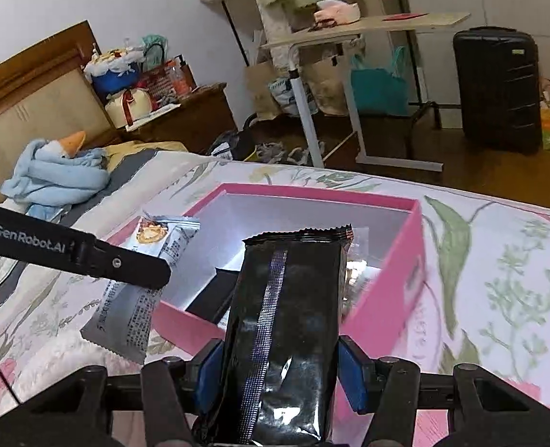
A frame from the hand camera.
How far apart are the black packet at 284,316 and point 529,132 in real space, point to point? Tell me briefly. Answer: The straight-line distance between the black packet at 284,316 and point 529,132 is 157.1 cm.
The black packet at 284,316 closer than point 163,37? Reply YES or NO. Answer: YES
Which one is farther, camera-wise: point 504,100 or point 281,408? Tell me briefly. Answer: Of point 504,100 and point 281,408, the one sitting further away is point 504,100.
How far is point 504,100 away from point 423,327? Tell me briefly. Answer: The vector from point 504,100 to point 423,327 has a length of 132.6 cm.
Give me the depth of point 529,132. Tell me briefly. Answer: Point 529,132 lies at roughly 121.0 cm from the camera.
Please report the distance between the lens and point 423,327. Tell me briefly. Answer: Point 423,327 lies at roughly 32.6 cm from the camera.
